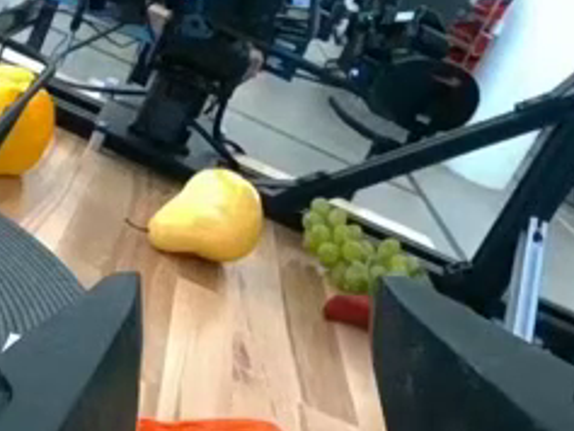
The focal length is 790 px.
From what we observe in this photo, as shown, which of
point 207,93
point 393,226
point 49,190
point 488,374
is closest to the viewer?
point 488,374

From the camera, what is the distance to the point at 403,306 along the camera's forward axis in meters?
0.10

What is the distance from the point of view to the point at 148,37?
0.74 m

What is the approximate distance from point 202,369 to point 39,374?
0.42 m

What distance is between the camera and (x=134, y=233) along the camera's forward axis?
60.5 centimetres

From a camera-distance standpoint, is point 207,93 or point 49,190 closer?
point 49,190

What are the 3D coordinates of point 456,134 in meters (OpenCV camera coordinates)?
(0.161, -0.079, 0.778)

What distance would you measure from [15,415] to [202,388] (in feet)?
1.34

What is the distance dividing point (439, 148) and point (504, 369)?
2.327 feet

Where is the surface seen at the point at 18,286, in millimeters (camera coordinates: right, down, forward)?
(-160, 43, 455)

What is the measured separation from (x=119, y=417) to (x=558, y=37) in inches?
201.07

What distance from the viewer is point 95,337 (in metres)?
0.08

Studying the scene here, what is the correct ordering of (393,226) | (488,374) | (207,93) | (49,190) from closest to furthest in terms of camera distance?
(488,374) < (49,190) < (207,93) < (393,226)

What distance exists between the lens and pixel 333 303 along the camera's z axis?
2.100 feet

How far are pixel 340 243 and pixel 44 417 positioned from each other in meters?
0.65

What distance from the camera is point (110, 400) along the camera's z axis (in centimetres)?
8.0

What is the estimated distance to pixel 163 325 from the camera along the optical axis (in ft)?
1.66

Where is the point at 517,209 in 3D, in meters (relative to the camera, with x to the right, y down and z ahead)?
(0.222, -0.007, 0.798)

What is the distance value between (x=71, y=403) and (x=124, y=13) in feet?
1.89

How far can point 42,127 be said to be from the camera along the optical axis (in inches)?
22.24

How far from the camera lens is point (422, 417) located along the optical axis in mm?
92

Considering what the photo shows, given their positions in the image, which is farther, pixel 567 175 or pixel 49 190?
pixel 567 175

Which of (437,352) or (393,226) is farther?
(393,226)
